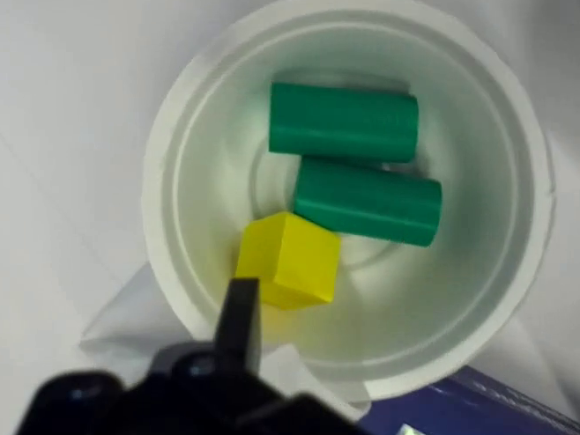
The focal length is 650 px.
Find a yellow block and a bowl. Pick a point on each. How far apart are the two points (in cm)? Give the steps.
Yellow block: pixel (290, 262), depth ~ 25.6 cm
Bowl: pixel (478, 127), depth ~ 26.6 cm
Gap in the image plane ~ 9.5 cm
Depth gap = 26.6 - 25.6 = 1.0 cm
Straight-line distance = sqrt(gap in the image plane**2 + depth gap**2) = sqrt(9.5**2 + 1.0**2) = 9.6 cm
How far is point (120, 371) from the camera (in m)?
0.297
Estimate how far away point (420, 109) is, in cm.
28.3
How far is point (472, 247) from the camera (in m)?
0.280
